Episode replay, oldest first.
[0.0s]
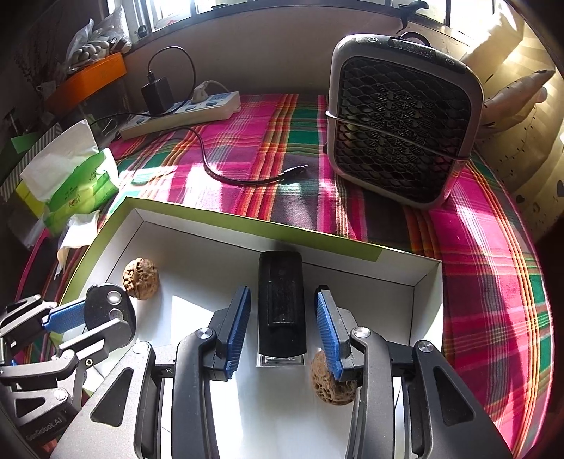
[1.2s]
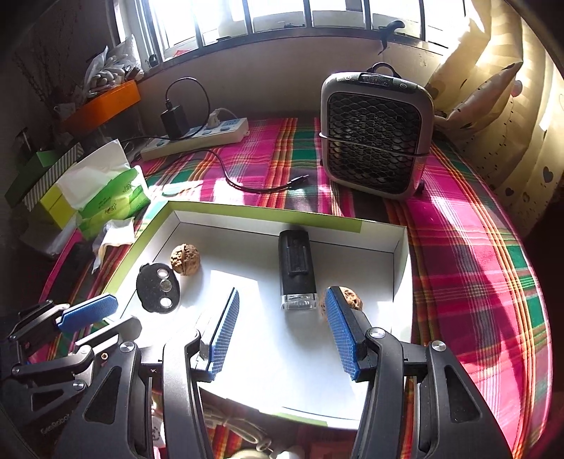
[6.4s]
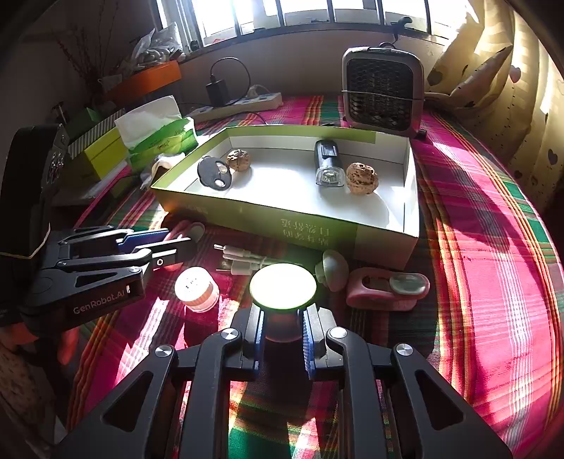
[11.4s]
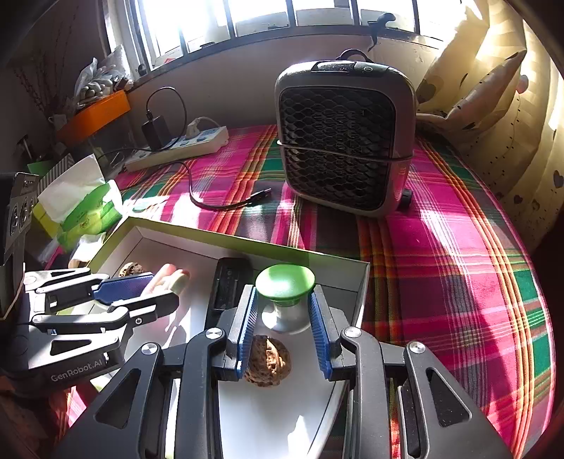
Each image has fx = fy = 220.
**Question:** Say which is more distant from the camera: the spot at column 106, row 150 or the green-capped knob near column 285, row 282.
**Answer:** the spot at column 106, row 150

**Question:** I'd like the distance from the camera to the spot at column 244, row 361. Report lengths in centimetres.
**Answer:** ~7.3 centimeters

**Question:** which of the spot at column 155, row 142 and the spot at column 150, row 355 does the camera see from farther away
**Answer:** the spot at column 155, row 142

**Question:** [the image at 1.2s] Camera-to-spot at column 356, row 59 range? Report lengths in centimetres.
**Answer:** ~34.5 centimeters

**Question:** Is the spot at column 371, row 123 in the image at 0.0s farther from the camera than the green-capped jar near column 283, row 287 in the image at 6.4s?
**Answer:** yes

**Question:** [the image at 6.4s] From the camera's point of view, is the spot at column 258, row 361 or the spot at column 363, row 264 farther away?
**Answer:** the spot at column 363, row 264

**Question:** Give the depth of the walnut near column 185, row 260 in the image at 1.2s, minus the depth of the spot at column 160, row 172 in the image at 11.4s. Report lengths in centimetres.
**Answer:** -17.1 centimeters

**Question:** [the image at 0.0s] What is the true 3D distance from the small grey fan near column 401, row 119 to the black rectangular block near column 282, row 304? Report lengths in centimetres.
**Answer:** ~13.8 centimeters

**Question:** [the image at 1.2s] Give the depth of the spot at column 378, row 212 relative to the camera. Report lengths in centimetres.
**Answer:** ~21.4 centimeters

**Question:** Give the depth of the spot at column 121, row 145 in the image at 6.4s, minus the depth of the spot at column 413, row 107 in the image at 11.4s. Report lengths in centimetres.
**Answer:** 32.7 centimeters

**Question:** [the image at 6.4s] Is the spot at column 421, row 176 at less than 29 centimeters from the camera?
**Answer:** yes

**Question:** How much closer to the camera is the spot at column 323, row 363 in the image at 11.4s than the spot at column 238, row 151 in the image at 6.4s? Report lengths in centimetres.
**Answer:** 15.9 centimeters

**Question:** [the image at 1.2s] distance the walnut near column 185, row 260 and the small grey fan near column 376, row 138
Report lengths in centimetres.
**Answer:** ~20.8 centimeters

